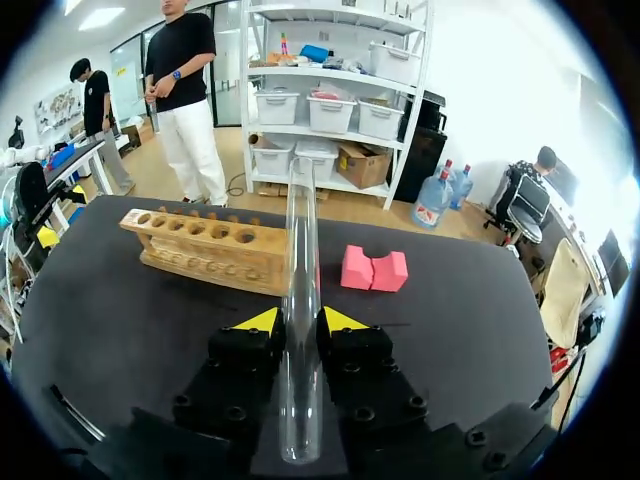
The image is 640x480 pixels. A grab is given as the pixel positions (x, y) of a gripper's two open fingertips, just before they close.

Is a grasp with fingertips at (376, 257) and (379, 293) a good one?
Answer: Yes

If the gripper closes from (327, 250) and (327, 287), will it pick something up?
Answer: No

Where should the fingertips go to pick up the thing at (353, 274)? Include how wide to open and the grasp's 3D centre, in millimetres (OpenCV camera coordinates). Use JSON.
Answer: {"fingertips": [[369, 256], [371, 294]], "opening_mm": 63, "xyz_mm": [87, 57, 278]}

